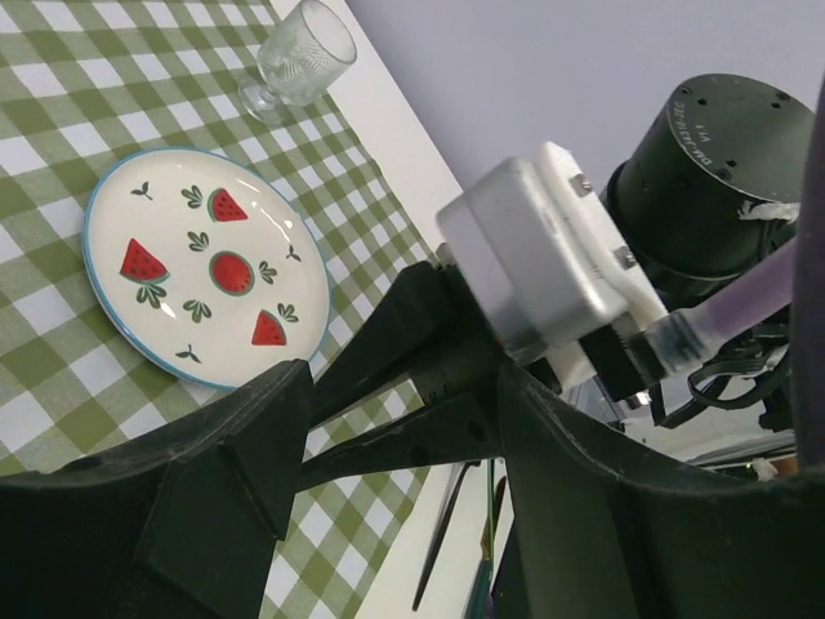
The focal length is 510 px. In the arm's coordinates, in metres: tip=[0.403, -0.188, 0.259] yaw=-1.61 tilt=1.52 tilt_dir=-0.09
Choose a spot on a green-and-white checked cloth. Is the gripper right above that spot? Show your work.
Green-and-white checked cloth: pixel (107, 80)
Where the gripper would land: (402, 369)
Error right in the picture ≈ -0.102 m
Error up in the picture ≈ 0.302 m
Picture right, in the arm's axes = (cos(yaw), sin(yaw)) = (cos(-1.61), sin(-1.61)) = (-0.039, -0.999)
Picture up, in the arm's axes = (-sin(yaw), cos(yaw)) = (0.999, -0.039)
Move = error right × picture right + error up × picture up = -0.102 × (-0.039, -0.999) + 0.302 × (0.999, -0.039) = (0.306, 0.090) m
Target = tip + move = (0.403, -0.188) + (0.306, 0.090) = (0.709, -0.098) m
Distance to move = √(0.306² + 0.090²) = 0.319 m
Lined up (within 0.02 m)? 0.319 ≥ 0.02, so no
